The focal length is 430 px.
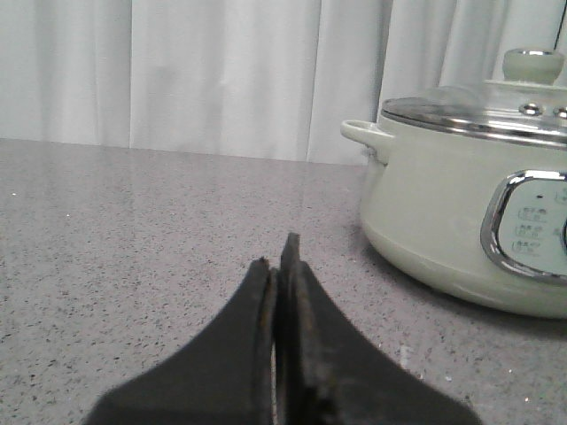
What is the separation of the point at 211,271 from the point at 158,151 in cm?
47.1

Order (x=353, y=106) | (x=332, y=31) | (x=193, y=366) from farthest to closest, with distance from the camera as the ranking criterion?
(x=353, y=106) → (x=332, y=31) → (x=193, y=366)

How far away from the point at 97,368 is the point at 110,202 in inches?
11.50

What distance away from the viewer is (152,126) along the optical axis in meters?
0.77

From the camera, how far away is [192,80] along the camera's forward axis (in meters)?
0.75

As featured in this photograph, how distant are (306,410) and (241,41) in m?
0.73

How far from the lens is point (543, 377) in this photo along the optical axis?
0.27m

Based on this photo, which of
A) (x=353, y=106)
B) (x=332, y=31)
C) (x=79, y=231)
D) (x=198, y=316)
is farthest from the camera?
(x=353, y=106)

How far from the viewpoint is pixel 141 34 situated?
715 mm

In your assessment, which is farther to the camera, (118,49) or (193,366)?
(118,49)

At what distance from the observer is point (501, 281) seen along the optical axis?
305 mm

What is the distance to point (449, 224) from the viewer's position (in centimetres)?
31.6

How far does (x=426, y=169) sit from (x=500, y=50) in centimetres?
53.3

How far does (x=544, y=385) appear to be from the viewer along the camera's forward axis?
26.0 cm

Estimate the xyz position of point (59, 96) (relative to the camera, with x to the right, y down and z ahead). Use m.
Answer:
(-0.384, -0.164, 0.749)

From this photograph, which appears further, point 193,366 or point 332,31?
point 332,31

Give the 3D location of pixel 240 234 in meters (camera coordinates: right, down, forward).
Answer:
(-0.045, 0.042, 0.443)

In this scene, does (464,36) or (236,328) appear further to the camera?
(464,36)

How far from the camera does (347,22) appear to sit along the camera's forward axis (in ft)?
2.35

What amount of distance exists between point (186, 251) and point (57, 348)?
149 millimetres

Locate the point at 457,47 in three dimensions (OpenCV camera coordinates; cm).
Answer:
(28.9, -24.3, 73.2)

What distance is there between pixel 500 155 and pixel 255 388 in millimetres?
277

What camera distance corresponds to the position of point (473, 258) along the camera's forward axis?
309 mm
